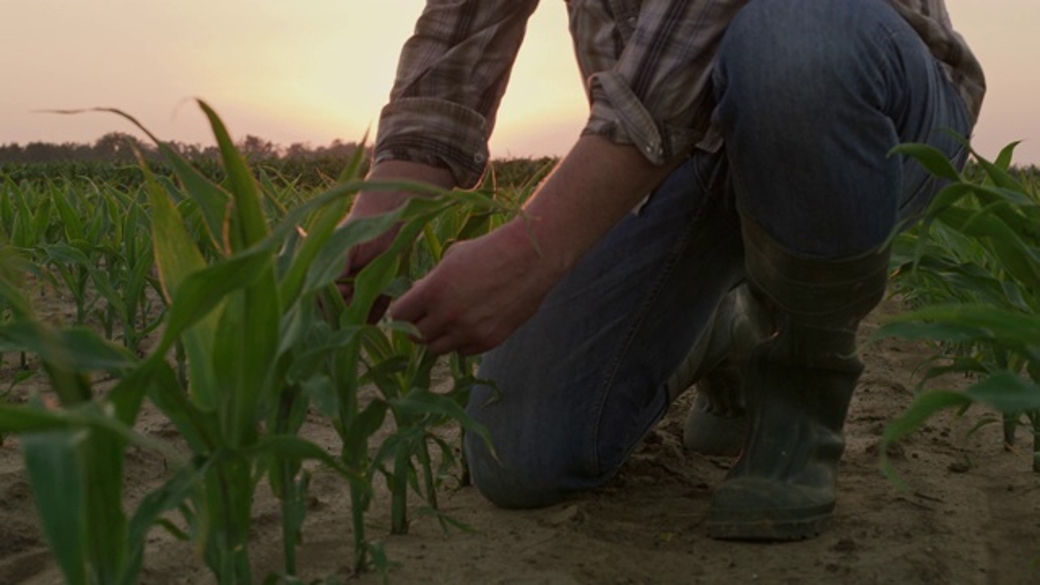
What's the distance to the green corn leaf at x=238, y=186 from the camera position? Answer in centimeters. 171.4 centimeters.
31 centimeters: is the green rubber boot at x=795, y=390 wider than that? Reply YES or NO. NO.
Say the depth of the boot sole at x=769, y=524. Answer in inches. 93.4 inches.
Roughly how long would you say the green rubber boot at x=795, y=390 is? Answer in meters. 0.379 meters.
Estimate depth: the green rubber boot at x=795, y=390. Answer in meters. 2.524 meters.
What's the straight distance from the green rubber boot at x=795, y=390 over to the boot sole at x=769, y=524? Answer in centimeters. 22.9 centimeters.
